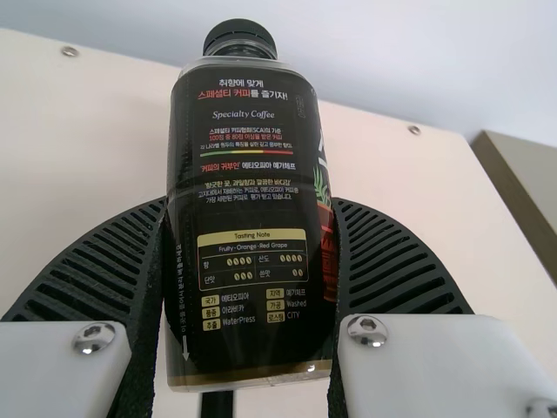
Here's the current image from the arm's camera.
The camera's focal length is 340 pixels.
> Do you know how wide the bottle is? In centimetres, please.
5.0
